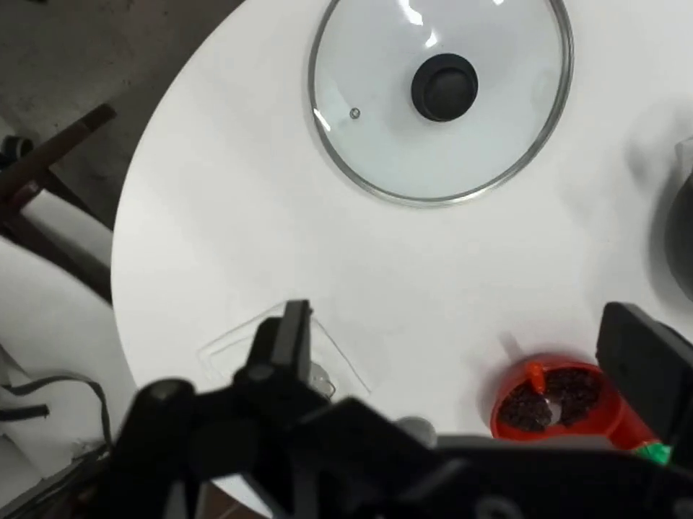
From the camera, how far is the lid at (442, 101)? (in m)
0.465 m

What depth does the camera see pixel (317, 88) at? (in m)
0.508 m

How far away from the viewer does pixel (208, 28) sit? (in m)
1.165 m

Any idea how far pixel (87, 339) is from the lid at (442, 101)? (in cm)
68.3 cm

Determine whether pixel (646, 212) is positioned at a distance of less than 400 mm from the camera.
Nope

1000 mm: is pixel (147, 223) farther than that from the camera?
Nope

